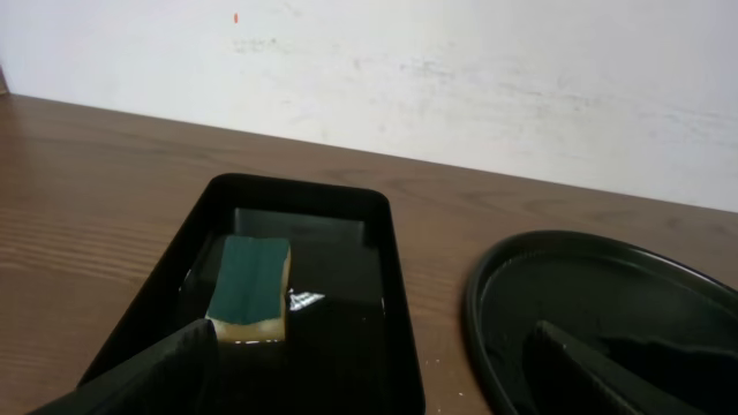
Tool tip moves 10 in along its heading. Still short of the sponge afterwards? Reply YES or NO. NO
How far to the left or right of where the gripper is pointing is the sponge? 4 in left
